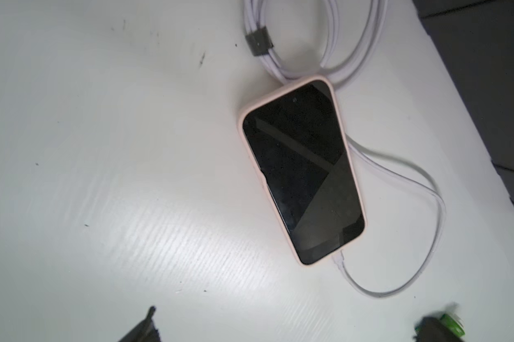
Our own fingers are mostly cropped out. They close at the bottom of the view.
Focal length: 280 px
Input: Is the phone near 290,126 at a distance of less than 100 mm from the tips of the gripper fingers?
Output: No.
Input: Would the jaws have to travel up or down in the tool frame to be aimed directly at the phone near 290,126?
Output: Up.
